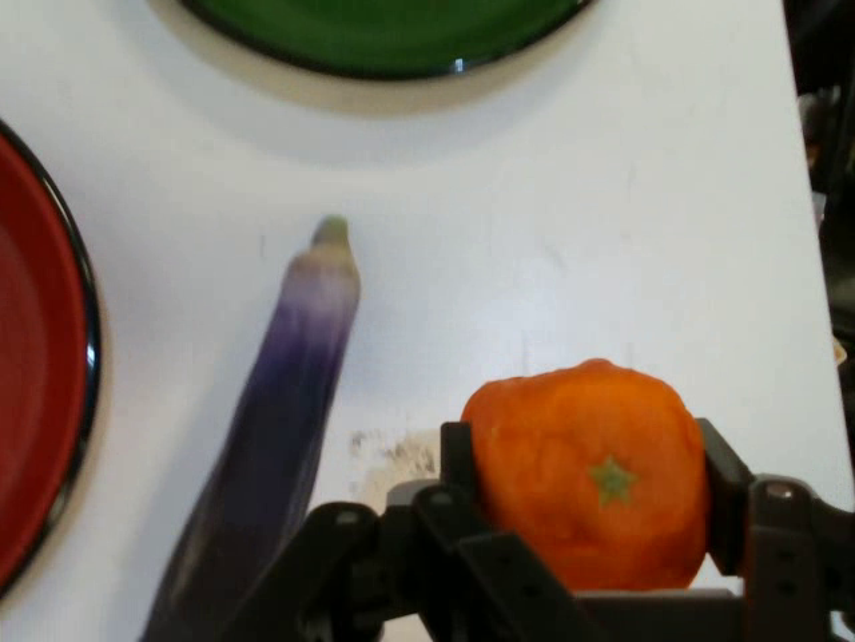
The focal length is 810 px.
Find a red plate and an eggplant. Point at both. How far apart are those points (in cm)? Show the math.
Red plate: at (48, 308), depth: about 30.5 cm
Eggplant: at (250, 507), depth: about 27.1 cm
Offset in the image plane: about 10.6 cm
Depth offset = 30.5 - 27.1 = 3.4 cm
Straight-line distance = sqrt(offset in the image plane^2 + depth offset^2) = sqrt(10.6^2 + 3.4^2) = 11.1 cm
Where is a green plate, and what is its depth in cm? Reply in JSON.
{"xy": [364, 39], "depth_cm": 33.6}
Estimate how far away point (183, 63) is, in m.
0.34
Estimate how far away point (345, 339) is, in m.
0.30
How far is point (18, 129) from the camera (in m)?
0.33
